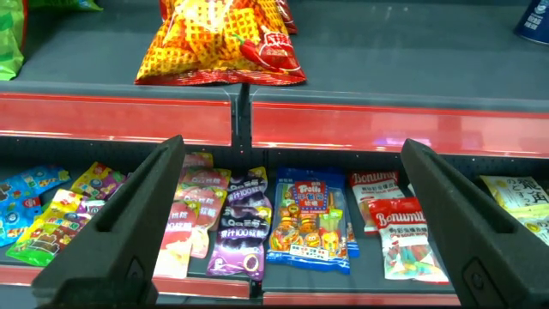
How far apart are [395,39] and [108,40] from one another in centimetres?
33.0

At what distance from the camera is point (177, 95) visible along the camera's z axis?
237 mm

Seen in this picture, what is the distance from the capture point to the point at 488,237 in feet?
0.242

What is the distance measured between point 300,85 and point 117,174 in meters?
0.569

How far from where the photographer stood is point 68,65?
10.43 inches

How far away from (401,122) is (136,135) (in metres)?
0.233

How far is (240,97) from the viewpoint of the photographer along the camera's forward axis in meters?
0.242

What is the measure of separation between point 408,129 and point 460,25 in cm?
23.8

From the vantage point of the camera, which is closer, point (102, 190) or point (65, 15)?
point (65, 15)

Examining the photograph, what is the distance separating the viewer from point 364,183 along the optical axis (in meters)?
0.629

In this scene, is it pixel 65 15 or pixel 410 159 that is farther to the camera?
pixel 65 15

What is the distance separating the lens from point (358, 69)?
0.929ft

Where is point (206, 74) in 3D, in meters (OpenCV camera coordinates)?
(-0.058, -0.072, 0.242)

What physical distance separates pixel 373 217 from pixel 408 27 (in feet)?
1.179

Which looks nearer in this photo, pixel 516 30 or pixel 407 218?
pixel 516 30

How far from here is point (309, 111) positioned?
0.777 ft

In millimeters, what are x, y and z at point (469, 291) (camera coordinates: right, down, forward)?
(57, 39, 81)

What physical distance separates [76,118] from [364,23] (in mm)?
350

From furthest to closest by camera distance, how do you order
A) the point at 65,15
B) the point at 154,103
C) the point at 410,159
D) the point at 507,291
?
1. the point at 65,15
2. the point at 154,103
3. the point at 410,159
4. the point at 507,291

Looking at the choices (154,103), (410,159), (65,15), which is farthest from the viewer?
(65,15)

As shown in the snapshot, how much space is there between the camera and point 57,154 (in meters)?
0.671

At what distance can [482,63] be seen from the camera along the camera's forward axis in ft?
0.979

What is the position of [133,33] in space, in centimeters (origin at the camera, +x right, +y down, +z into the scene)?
(-16.1, -14.3, 31.8)
